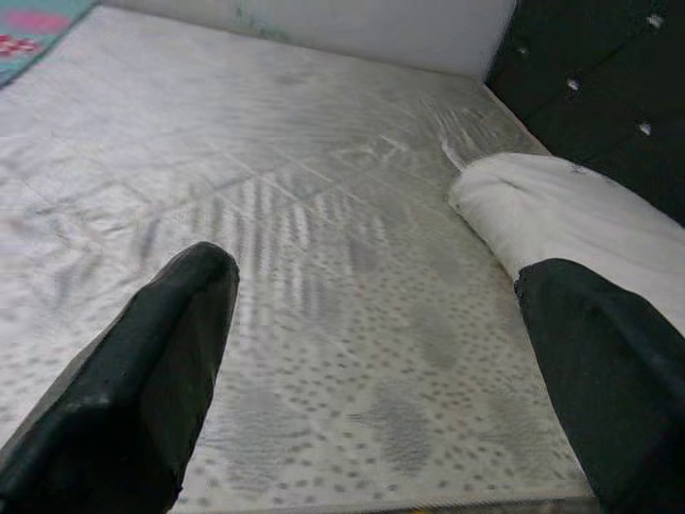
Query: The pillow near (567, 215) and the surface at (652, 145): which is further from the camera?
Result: surface at (652, 145)
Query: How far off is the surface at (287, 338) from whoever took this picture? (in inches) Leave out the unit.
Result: 21.2
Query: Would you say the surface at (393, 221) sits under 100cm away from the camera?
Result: Yes.
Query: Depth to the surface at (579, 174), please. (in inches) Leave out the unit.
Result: 30.2
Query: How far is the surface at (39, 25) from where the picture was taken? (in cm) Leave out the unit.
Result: 104.7
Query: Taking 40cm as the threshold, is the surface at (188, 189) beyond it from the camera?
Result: Yes.
